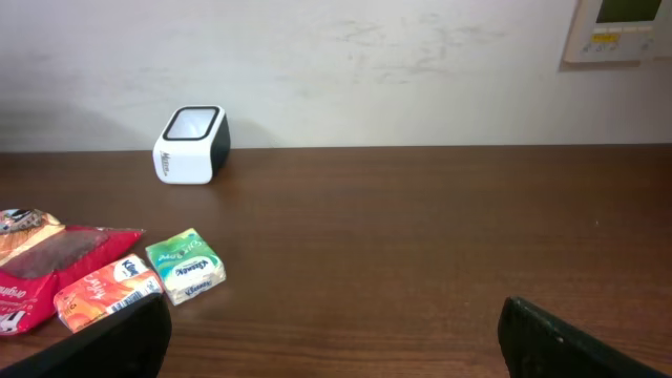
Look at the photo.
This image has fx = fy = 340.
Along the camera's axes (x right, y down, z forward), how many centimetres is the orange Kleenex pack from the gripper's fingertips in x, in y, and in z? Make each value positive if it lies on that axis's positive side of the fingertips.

[-19.1, 5.2, 21.2]

